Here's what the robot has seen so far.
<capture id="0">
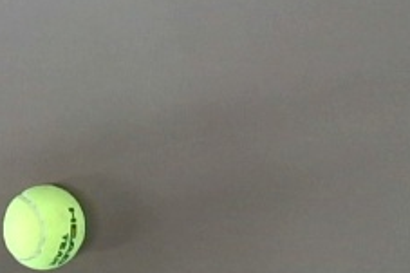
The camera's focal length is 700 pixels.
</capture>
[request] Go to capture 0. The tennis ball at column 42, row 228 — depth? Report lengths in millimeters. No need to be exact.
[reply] about 544 mm
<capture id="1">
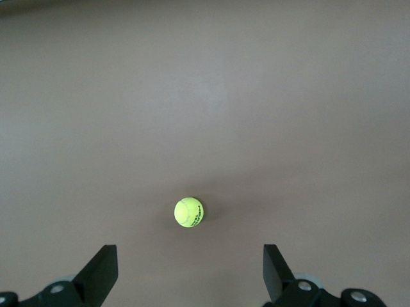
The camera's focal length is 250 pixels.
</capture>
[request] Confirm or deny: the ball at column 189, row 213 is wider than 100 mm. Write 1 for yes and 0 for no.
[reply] 0
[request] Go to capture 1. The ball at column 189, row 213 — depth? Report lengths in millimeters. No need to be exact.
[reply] about 542 mm
